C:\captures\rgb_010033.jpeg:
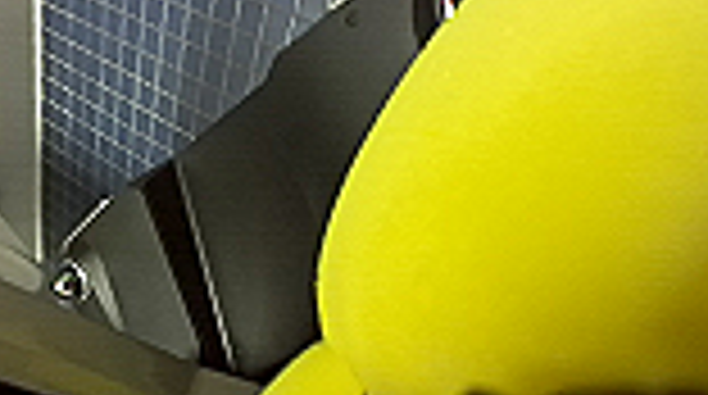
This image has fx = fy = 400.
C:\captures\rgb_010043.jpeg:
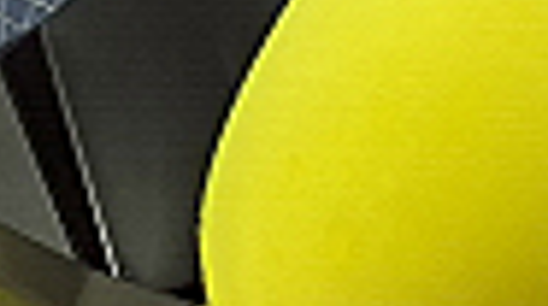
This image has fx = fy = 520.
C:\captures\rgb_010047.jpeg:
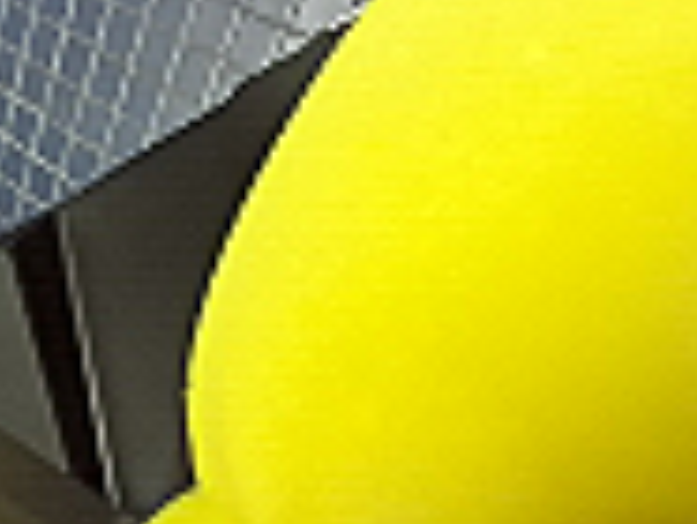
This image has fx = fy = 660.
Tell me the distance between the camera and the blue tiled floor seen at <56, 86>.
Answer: 28.9 in
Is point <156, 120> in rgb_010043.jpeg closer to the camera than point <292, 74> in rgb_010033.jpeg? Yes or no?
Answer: no
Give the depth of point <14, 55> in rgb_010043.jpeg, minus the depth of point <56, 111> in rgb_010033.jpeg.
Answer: -20.2 in
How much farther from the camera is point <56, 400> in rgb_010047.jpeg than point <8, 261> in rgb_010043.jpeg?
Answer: 9.2 in
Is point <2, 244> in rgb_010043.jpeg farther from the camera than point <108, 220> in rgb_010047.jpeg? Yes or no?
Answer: no
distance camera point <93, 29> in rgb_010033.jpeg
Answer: 31.0 in
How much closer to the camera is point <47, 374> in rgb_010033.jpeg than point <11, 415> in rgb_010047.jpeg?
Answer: 10.3 in
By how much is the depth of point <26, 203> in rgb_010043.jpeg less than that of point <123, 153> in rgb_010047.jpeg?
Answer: 12.3 in
